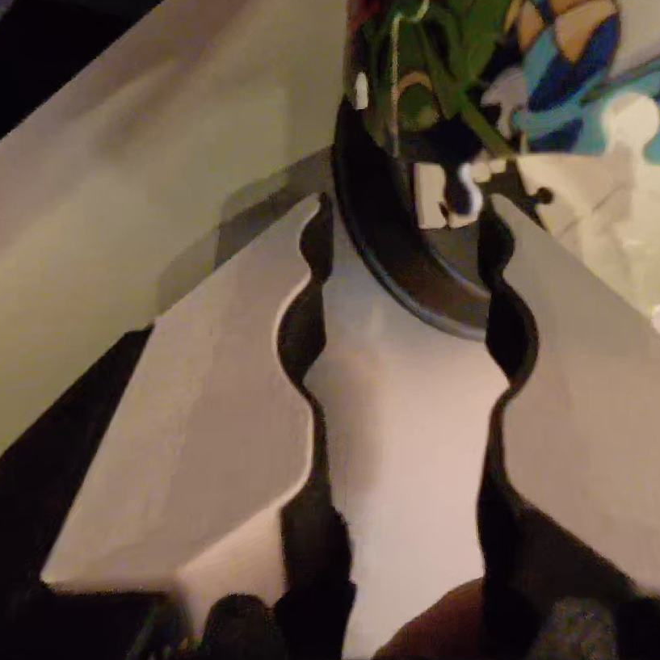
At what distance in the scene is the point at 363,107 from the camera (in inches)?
4.16

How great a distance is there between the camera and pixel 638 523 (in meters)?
0.067

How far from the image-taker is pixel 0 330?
0.131 m

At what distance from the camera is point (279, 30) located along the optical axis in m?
0.155

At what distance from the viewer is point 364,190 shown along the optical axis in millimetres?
157

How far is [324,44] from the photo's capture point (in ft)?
0.523

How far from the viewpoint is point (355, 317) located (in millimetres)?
159

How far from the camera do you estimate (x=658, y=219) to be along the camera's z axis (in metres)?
0.070
